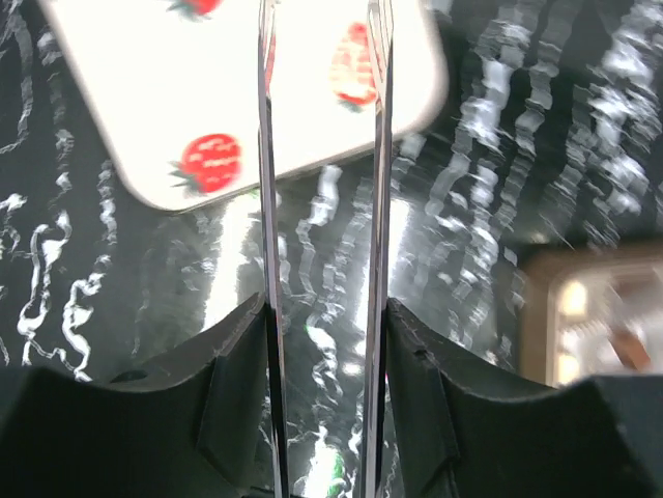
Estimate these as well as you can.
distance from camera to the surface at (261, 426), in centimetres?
It's roughly 38.6 cm from the lens.
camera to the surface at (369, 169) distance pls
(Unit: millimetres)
Close to 330 mm.
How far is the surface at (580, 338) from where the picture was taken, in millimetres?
Maybe 345 mm.
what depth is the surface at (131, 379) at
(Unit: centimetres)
Around 7.1 cm.
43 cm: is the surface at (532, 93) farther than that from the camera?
No
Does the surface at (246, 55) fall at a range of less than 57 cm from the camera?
Yes
